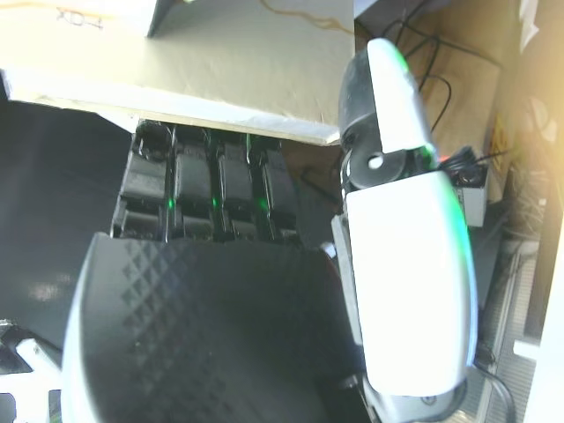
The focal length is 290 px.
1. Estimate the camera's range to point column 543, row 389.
Its depth is about 0.546 metres.
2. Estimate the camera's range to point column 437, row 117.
Its depth is about 0.602 metres.
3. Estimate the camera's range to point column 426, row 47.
Its depth is about 0.666 metres.
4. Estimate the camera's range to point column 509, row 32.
Its depth is about 0.560 metres.
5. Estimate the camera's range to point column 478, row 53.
Its depth is about 0.581 metres.
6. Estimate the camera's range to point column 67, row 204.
Its depth is about 0.540 metres.
